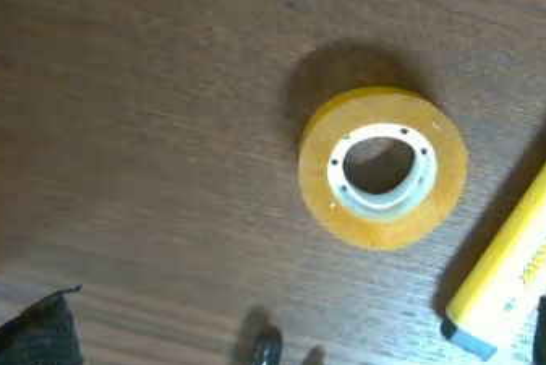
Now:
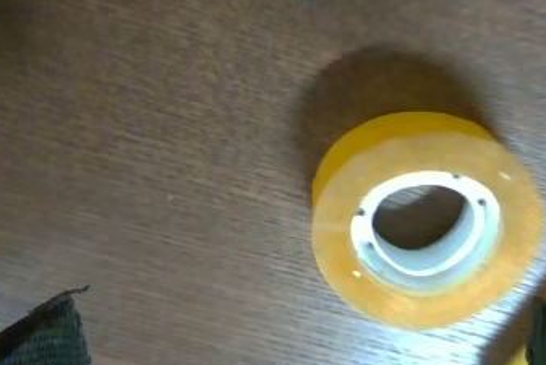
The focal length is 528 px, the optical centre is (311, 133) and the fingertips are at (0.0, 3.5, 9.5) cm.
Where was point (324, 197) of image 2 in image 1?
[305, 150]
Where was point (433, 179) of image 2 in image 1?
[386, 132]
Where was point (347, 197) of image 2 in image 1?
[322, 145]
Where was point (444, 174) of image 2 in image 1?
[394, 128]
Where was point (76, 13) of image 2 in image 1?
[125, 23]
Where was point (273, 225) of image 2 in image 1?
[271, 180]
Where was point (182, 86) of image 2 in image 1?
[200, 74]
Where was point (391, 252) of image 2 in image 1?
[361, 194]
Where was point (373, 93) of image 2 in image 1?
[340, 74]
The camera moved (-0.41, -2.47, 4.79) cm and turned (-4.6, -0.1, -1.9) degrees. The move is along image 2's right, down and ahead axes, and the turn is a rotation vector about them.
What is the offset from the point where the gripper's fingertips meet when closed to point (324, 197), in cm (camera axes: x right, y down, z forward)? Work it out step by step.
Match in image 1: (305, 150)
Lens distortion: small
Without the rotation = (305, 150) rotated by (4.6, 0.1, 1.9) degrees = (306, 107)
Parallax in y = 107 − 197 = -90 px
Pixels from centre = 107 − 133 = -26 px
Depth = (focal length × move down − pixels from centre × move ahead) ÷ parallax = (528 × (-2.47) − (-26) × 4.79) ÷ (-90) = (-1304.16 − (-124.54)) ÷ (-90) = -1179.62 ÷ (-90) = 13.1 cm
Right of the camera = (x − centre x) × depth ÷ focal length = (324 − 311) × 13.1 ÷ 528 = 0.3 cm
Down from the camera = (y − centre y) × depth ÷ focal length = (197 − 133) × 13.1 ÷ 528 = 1.6 cm
From the fingertips = (right, down, depth) − fingertips = (0.3, 1.6, 13.1) − (0.0, 3.5, 9.5) = (0.3, -1.9, 3.6) cm
Would closing now pinch that exact spot? no
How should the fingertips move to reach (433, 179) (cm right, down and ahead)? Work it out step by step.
Match in image 1: (386, 132)
Lens distortion: small
Without the rotation = (386, 132) rotated by (4.6, 0.1, 1.9) degrees = (388, 92)
Parallax in y = 92 − 179 = -87 px
Pixels from centre = 92 − 133 = -41 px
Depth = (focal length × move down − pixels from centre × move ahead) ÷ parallax = (528 × (-2.47) − (-41) × 4.79) ÷ (-87) = (-1304.16 − (-196.39)) ÷ (-87) = -1107.77 ÷ (-87) = 12.7 cm
Right of the camera = (x − centre x) × depth ÷ focal length = (433 − 311) × 12.7 ÷ 528 = 2.9 cm
Down from the camera = (y − centre y) × depth ÷ focal length = (179 − 133) × 12.7 ÷ 528 = 1.1 cm
From the fingertips = (right, down, depth) − fingertips = (2.9, 1.1, 12.7) − (0.0, 3.5, 9.5) = (2.9, -2.4, 3.2) cm
Would closing now pinch that exact spot? no
